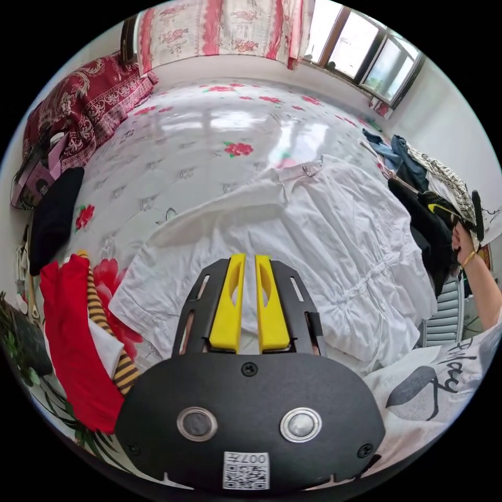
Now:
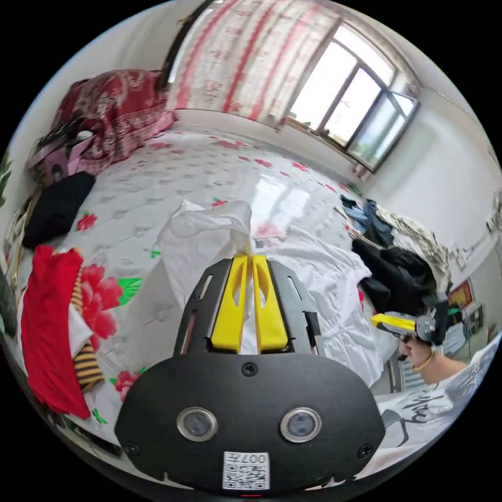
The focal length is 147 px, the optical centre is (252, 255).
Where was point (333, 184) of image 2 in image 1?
[351, 118]
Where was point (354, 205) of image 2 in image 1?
[381, 142]
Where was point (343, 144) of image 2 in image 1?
[352, 77]
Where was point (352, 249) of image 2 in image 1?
[390, 190]
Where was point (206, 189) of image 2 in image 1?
[212, 136]
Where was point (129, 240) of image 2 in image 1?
[135, 217]
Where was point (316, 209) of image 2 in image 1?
[342, 144]
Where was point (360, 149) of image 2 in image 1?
[372, 84]
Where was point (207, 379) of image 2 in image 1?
on the gripper
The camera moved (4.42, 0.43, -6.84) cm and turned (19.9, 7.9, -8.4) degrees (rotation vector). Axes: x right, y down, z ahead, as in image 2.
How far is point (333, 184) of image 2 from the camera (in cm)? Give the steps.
Match in image 1: (351, 118)
Lens distortion: too large to triangulate
Estimated depth ≈ 139.9 cm
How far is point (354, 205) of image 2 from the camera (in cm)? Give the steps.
Match in image 1: (381, 142)
Lens distortion: too large to triangulate
Estimated depth ≈ 107.1 cm
